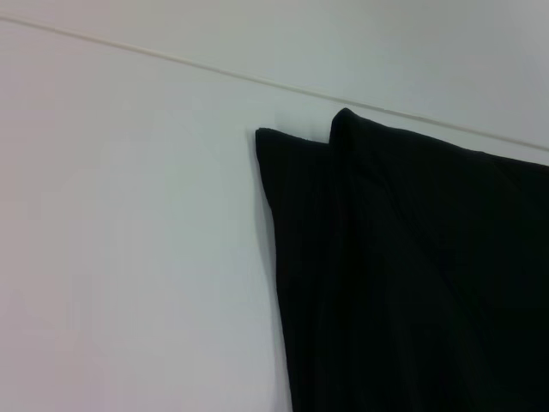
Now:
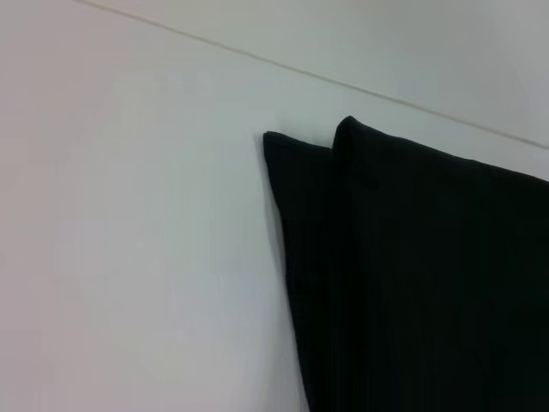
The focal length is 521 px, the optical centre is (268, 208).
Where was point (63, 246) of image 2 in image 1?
[40, 321]
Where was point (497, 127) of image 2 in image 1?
[532, 140]
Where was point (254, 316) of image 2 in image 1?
[259, 388]
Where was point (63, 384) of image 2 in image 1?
out of view
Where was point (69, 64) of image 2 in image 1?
[54, 107]
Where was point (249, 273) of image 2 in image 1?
[253, 335]
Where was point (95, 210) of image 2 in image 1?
[78, 274]
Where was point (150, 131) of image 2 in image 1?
[143, 176]
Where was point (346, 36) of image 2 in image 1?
[361, 51]
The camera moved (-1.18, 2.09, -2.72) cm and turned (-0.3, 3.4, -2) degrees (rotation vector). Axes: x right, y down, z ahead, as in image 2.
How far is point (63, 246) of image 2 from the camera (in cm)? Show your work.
Same point in image 1: (40, 321)
Lens distortion: small
With the camera's turn undone = (40, 321) rotated by (0.3, -3.4, 2) degrees = (-1, 313)
Disparity in y = 313 − 246 = 67 px
Pixels from centre = 313 − 208 = 105 px
Depth = (focal length × move down − pixels from centre × move ahead) ÷ disparity = (521 × 2.09 − 105 × (-2.72)) ÷ 67 = (1088.89 − (-285.6)) ÷ 67 = 1374.49 ÷ 67 = 20.5 cm
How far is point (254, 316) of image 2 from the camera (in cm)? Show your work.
Same point in image 1: (259, 388)
Lens distortion: small
With the camera's turn undone = (259, 388) rotated by (0.3, -3.4, 2) degrees = (222, 385)
Disparity in y = 385 − 316 = 69 px
Pixels from centre = 385 − 208 = 177 px
Depth = (focal length × move down − pixels from centre × move ahead) ÷ disparity = (521 × 2.09 − 177 × (-2.72)) ÷ 69 = (1088.89 − (-481.44)) ÷ 69 = 1570.33 ÷ 69 = 22.8 cm
